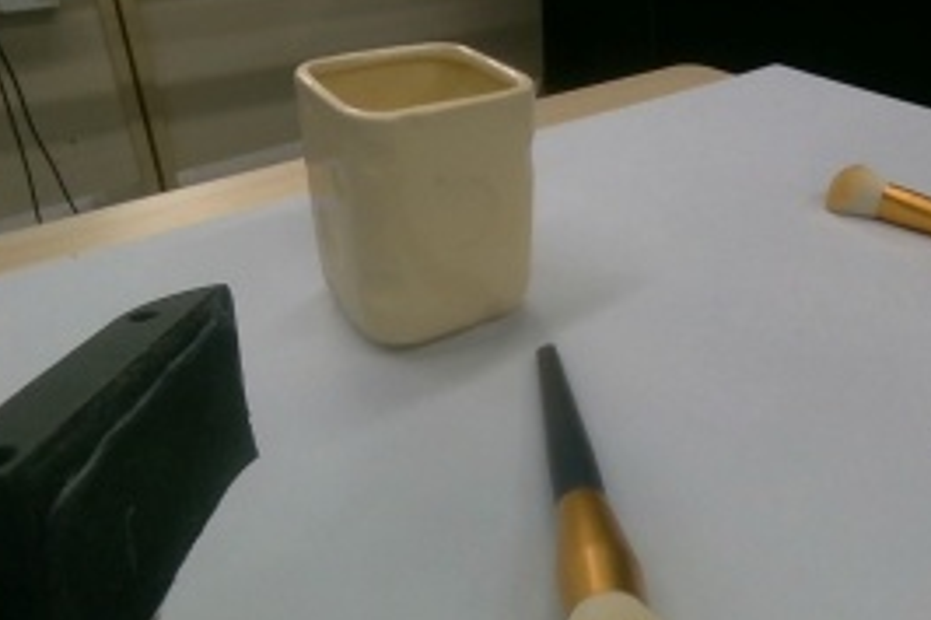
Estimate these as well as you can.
**If pixel rows were numbered from the bottom of the photo upward, which of the brush at 859,197 or the gold ferrule at 596,555 would sit on a lower-numbered row?**
the gold ferrule

**If the gold ferrule at 596,555 and the brush at 859,197 were lined up directly in front of the lens without changing how far each is from it, which would stay fully visible, the brush at 859,197 or the gold ferrule at 596,555?**
the gold ferrule

**If the arm on the image's left takes whichever of the two is further left, which does it take, the cup at 414,113 or the gold ferrule at 596,555?**
the cup

**Which way would a fan aimed from the cup at 414,113 at the brush at 859,197 push the air, left or right as seen by the camera?**
right

**If the picture were rotated 270 degrees clockwise, would the brush at 859,197 appear above or below the gold ferrule at 596,555?**
above

